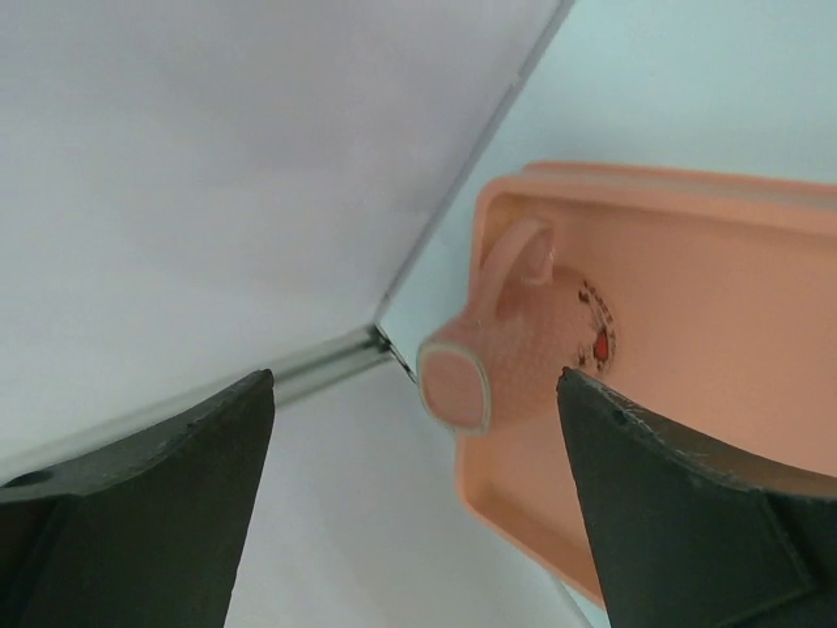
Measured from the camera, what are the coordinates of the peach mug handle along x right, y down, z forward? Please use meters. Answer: 0.025, -0.003, 0.219
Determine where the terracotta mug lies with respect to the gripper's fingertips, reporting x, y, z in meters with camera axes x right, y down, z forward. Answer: 0.050, -0.017, 0.074
